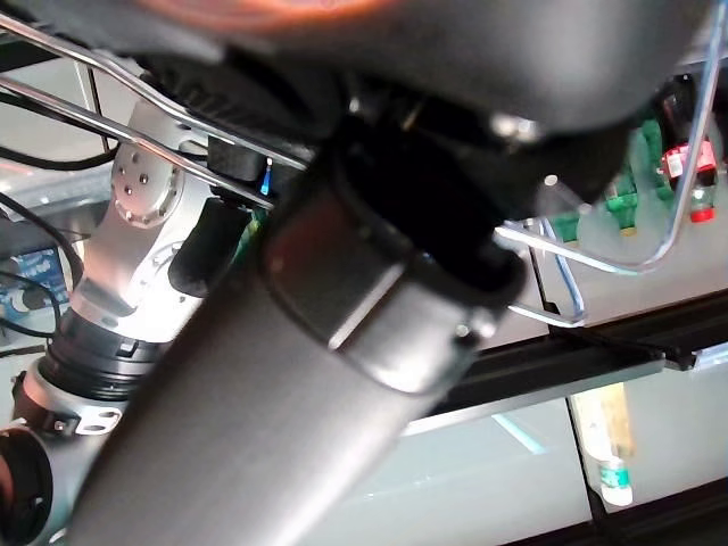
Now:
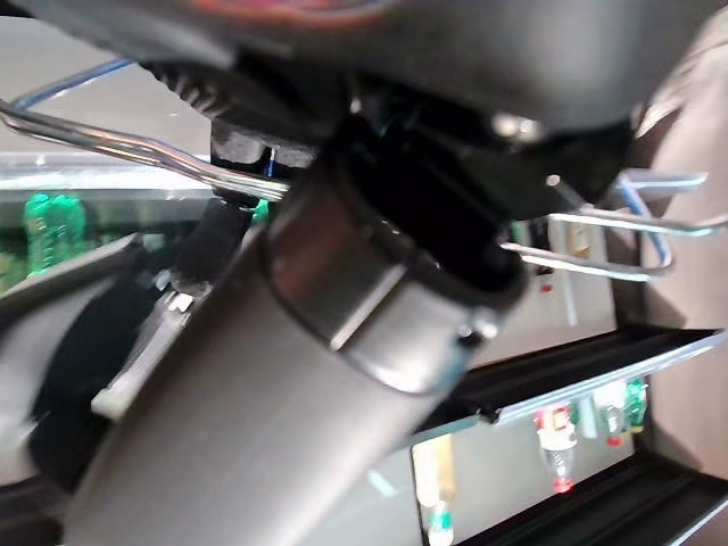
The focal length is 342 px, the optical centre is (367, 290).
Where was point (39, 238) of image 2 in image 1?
hidden
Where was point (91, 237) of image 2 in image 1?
hidden
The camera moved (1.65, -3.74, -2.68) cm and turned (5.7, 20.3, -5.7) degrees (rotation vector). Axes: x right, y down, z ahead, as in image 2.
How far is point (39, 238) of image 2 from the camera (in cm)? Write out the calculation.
In image 1: hidden, so can't triangulate
Estimated depth ≈ 41.5 cm
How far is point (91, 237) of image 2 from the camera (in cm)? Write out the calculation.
In image 1: hidden, so can't triangulate
Estimated depth ≈ 43.6 cm
